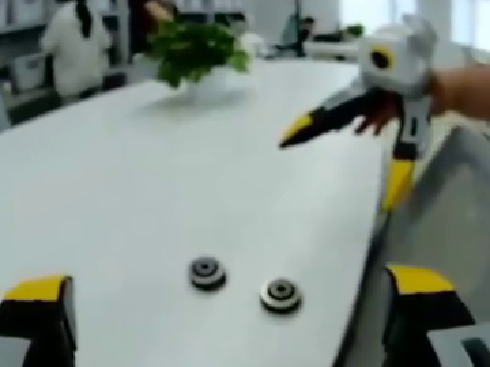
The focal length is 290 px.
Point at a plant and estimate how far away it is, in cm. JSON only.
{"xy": [188, 49], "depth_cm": 86.0}
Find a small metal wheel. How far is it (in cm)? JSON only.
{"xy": [206, 271], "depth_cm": 29.7}
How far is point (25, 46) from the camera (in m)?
2.05
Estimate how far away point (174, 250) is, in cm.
35.6
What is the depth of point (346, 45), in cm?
314.3
